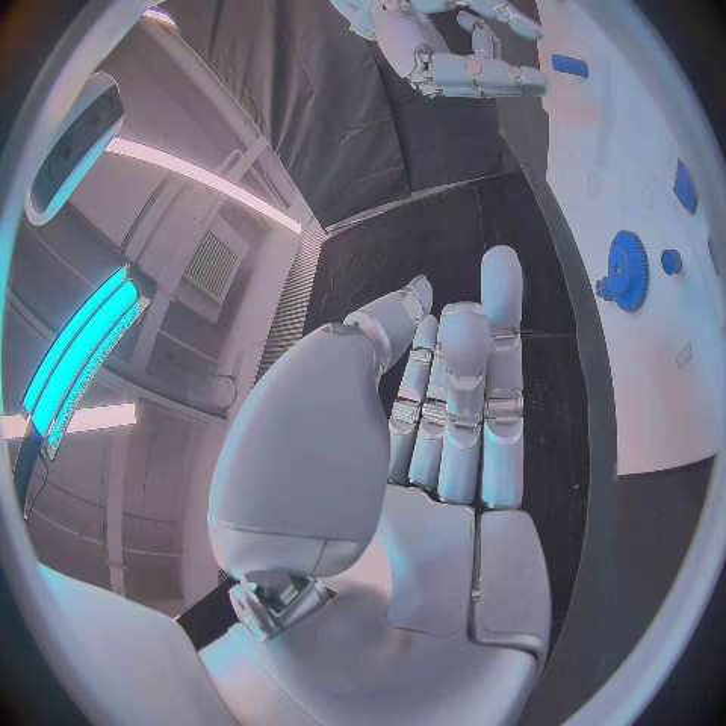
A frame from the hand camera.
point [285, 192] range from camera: 210.5 centimeters
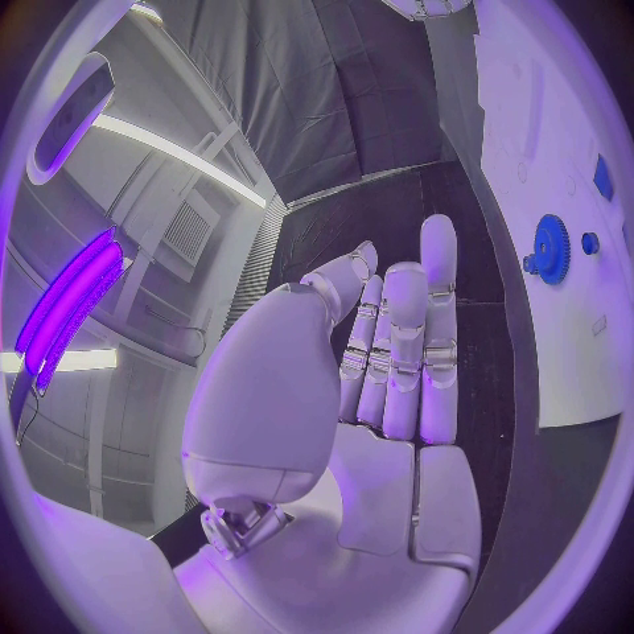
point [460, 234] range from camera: 72.6 centimeters
